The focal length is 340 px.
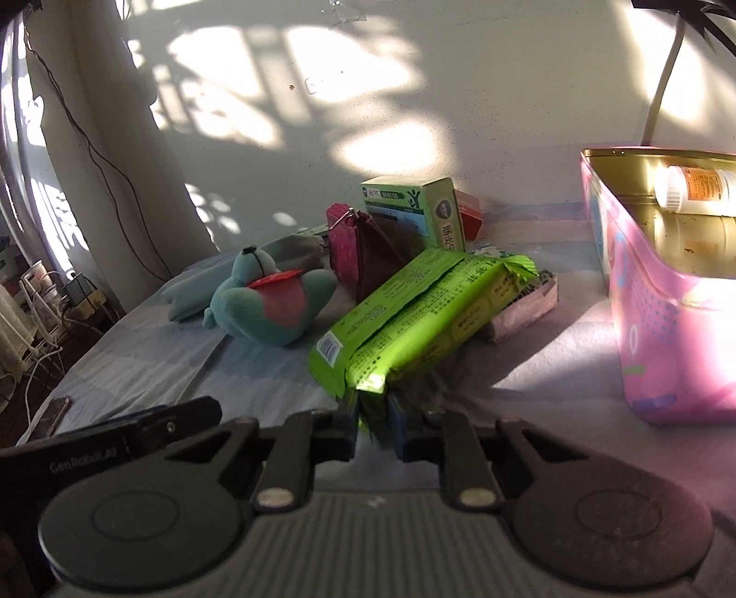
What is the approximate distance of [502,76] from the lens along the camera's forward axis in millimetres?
300

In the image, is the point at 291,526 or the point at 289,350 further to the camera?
the point at 289,350

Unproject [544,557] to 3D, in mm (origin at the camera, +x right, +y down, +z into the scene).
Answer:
(26, 37, 38)

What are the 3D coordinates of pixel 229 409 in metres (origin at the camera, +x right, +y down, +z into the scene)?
(-0.102, 0.064, 0.216)

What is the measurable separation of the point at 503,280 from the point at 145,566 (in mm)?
162

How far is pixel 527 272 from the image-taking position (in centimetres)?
15.4

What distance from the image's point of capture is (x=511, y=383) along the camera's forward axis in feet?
0.539

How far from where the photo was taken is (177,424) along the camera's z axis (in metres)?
0.148

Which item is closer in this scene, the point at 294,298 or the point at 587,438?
the point at 587,438

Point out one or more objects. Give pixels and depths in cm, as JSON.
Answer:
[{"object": "bed", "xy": [152, 364], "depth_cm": 31.8}, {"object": "teal plush toy", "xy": [272, 304], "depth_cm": 23.0}, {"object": "green packet", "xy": [414, 318], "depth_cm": 15.3}, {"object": "pink tin", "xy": [663, 331], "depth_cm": 9.3}]

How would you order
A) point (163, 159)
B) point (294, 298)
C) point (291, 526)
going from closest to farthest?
point (291, 526)
point (294, 298)
point (163, 159)

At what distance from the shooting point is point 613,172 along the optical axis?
290 mm

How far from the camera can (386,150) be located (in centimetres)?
40.8

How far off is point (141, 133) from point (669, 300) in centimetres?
80.1

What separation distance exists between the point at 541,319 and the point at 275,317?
0.176 m

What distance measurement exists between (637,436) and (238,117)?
0.585m

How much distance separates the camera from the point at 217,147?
48.1cm

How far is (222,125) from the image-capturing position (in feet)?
1.481
